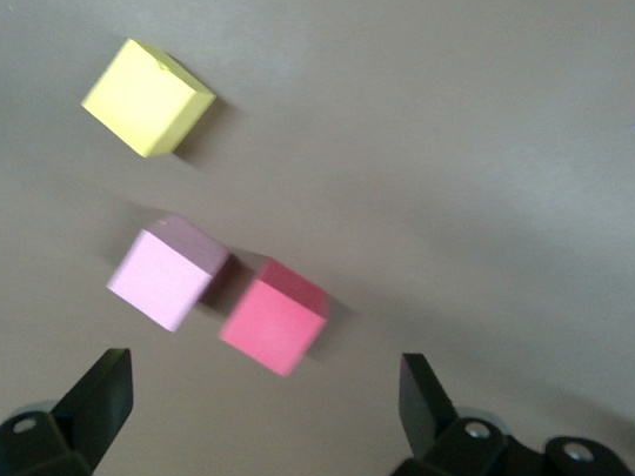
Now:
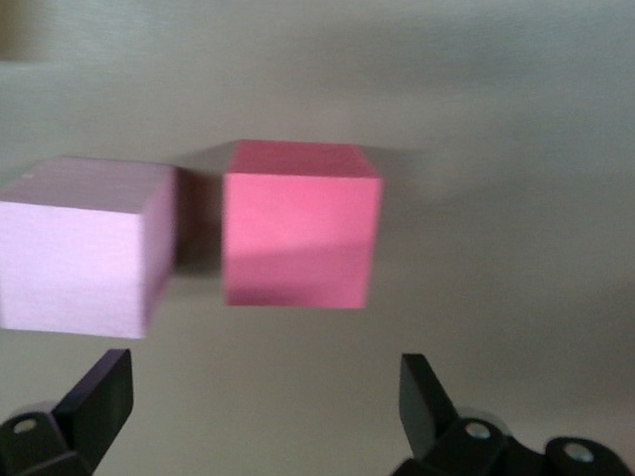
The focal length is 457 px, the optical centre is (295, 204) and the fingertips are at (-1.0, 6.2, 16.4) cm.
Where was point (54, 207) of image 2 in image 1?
[172, 250]
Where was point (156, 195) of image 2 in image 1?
[215, 265]
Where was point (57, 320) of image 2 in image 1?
[137, 299]
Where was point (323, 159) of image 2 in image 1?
[306, 293]
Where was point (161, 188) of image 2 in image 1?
[219, 262]
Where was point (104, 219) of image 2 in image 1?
[190, 267]
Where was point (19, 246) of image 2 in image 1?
[144, 257]
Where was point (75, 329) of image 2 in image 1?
[142, 309]
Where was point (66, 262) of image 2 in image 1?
[160, 276]
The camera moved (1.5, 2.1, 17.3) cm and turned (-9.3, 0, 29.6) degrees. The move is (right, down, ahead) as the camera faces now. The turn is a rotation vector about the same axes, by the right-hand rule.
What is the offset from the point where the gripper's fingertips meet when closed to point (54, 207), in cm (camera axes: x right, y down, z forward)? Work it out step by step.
Match in image 1: (172, 250)
Lens distortion: small
Corrected for the turn = (172, 250) rotated by (9.3, 0, -29.6) degrees = (193, 233)
Parallax in x = 193 - 54 = 139 px
Pixels from centre = 193 - 295 = -102 px
Depth = (focal length × move right - pixels from centre × move ahead) / parallax = (457 × 1.5 - (-102) × 17.3) / 139 = (685.5 - (-1764.6)) / 139 = 2450.1 / 139 = 17.6 cm
Right of the camera = (x - centre x) × depth / focal length = (54 - 295) × 17.6 / 457 = -9.3 cm
Down from the camera = (y - centre y) × depth / focal length = (207 - 204) × 17.6 / 457 = 0.1 cm
From the fingertips = (right, down, depth) - fingertips = (-9.3, 0.1, 17.6) - (-1.0, 6.2, 16.4) = (-8.3, -6.1, 1.2) cm
Between the fingers? no
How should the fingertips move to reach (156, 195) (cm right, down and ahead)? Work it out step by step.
Match in image 1: (215, 265)
Lens distortion: small
Corrected for the turn = (215, 265) rotated by (9.3, 0, -29.6) degrees = (238, 225)
Parallax in x = 238 - 156 = 82 px
Pixels from centre = 238 - 295 = -57 px
Depth = (focal length × move right - pixels from centre × move ahead) / parallax = (457 × 1.5 - (-57) × 17.3) / 82 = (685.5 - (-986.1)) / 82 = 1671.6 / 82 = 20.4 cm
Right of the camera = (x - centre x) × depth / focal length = (156 - 295) × 20.4 / 457 = -6.2 cm
Down from the camera = (y - centre y) × depth / focal length = (195 - 204) × 20.4 / 457 = -0.4 cm
From the fingertips = (right, down, depth) - fingertips = (-6.2, -0.4, 20.4) - (-1.0, 6.2, 16.4) = (-5.2, -6.6, 4.0) cm
Between the fingers? no
